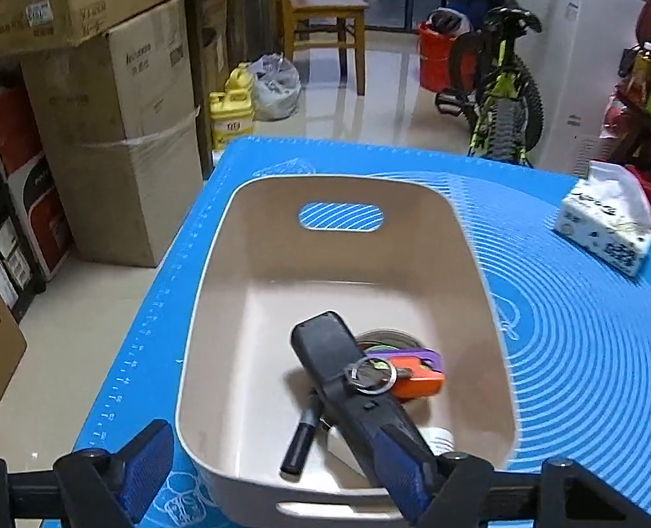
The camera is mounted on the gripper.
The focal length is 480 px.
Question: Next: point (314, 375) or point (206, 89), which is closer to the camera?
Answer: Point (314, 375)

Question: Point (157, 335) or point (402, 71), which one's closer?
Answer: Point (157, 335)

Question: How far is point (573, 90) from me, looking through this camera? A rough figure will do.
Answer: Around 1.4 metres

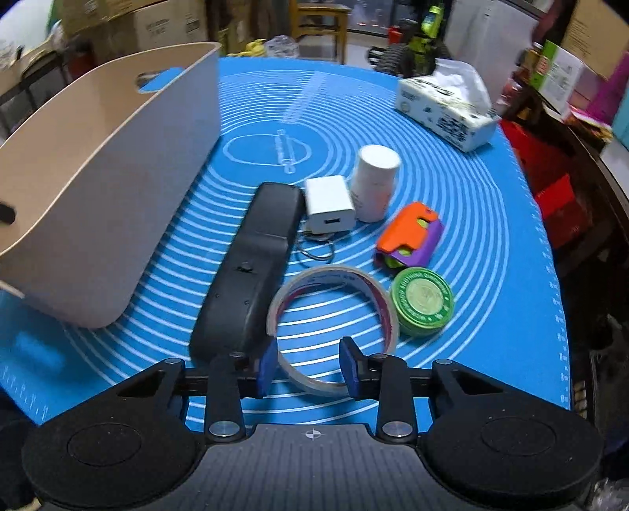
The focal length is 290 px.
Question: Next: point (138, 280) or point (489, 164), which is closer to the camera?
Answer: Point (138, 280)

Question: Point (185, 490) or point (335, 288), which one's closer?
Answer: Point (185, 490)

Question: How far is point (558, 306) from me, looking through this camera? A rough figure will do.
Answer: Around 0.2 metres

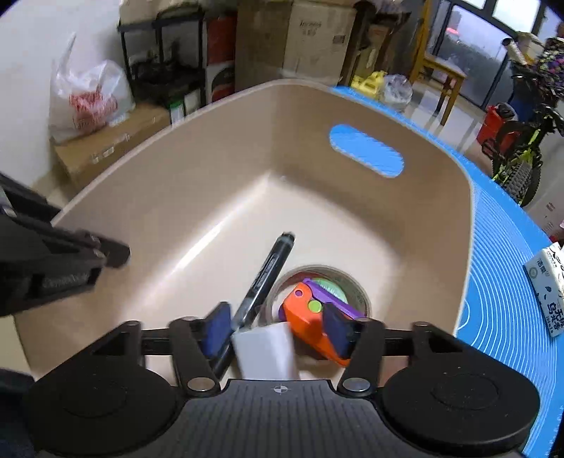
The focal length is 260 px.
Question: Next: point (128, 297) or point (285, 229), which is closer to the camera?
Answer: Point (128, 297)

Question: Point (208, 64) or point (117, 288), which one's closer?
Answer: Point (117, 288)

